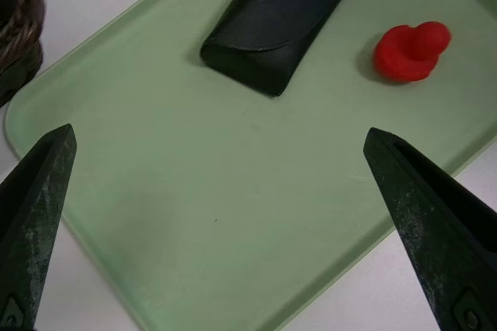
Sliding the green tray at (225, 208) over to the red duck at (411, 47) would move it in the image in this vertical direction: up.
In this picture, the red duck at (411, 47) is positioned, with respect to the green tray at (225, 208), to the right.
